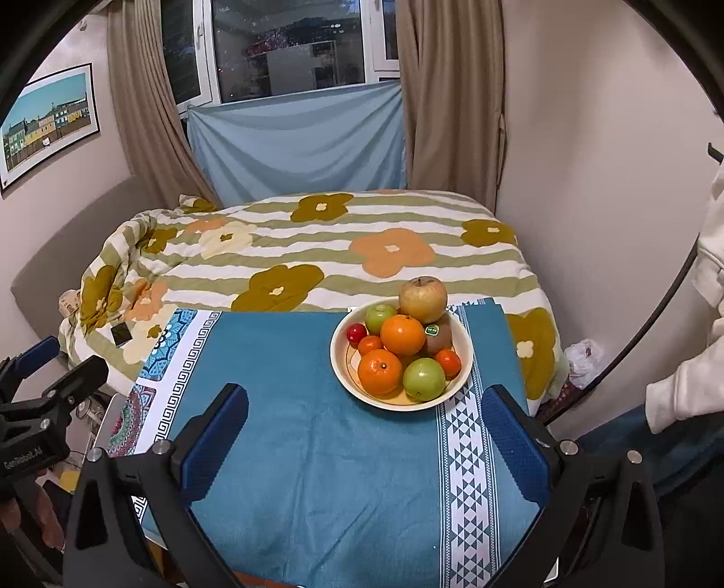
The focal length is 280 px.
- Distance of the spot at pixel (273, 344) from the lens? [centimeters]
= 44.4
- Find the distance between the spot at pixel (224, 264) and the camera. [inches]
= 38.1
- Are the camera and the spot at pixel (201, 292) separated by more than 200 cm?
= No.
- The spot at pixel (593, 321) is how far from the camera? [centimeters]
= 67.5
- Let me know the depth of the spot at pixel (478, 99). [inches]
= 40.0
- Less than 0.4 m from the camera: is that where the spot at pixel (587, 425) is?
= No.
